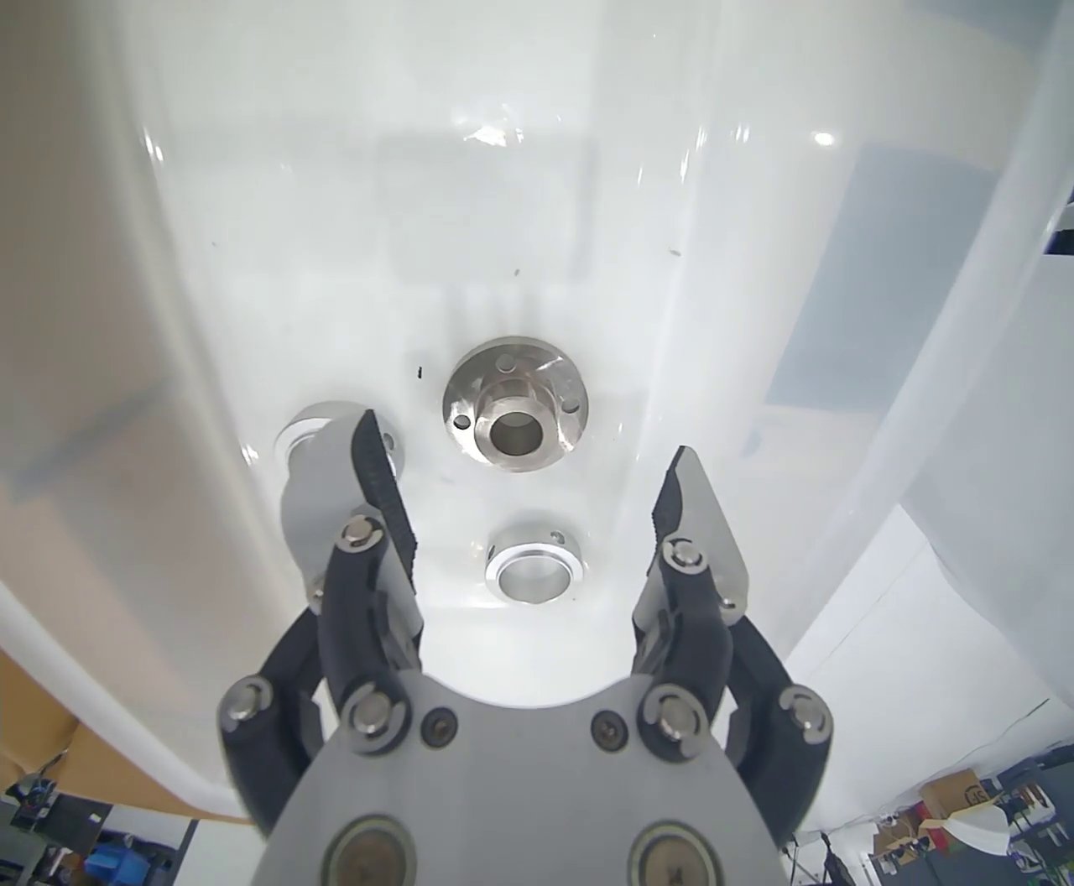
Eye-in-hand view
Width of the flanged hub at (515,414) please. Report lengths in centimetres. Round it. 5
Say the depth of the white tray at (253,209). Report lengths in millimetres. 124
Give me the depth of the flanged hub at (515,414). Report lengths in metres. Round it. 0.14
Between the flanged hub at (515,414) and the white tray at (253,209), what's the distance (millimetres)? 108
